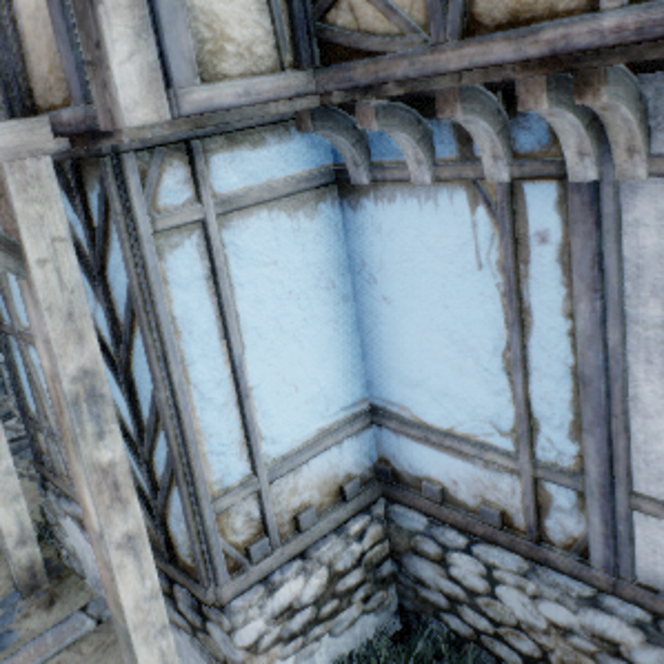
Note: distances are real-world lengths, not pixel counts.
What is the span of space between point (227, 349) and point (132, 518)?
1142mm

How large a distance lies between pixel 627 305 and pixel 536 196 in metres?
0.72

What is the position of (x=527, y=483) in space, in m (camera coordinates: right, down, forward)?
(1.18, 0.90, 4.42)

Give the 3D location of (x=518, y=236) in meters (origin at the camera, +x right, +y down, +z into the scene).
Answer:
(1.02, -0.53, 3.90)

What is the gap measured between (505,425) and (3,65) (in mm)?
3608

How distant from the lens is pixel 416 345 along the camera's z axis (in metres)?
4.76

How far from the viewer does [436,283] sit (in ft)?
14.6

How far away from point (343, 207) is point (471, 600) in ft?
9.11

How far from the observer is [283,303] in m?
4.62

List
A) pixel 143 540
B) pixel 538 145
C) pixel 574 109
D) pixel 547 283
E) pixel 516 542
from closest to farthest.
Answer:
pixel 574 109, pixel 538 145, pixel 547 283, pixel 143 540, pixel 516 542

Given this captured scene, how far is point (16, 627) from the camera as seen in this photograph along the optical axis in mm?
6247

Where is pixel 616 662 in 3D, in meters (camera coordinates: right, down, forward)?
(1.59, 1.84, 4.17)

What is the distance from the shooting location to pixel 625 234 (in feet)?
11.4

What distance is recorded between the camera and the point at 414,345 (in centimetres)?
478

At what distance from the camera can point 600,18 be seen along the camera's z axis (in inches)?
101

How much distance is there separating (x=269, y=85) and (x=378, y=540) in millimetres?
3350

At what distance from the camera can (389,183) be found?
14.6 ft

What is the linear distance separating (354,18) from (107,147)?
4.72 feet

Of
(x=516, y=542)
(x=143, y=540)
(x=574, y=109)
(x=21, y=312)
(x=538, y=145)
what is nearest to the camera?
(x=574, y=109)

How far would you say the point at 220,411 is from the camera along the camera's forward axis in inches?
174

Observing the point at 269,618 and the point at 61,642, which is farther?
the point at 61,642

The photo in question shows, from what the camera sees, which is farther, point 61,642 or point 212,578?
point 61,642

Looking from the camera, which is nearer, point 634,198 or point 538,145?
point 634,198
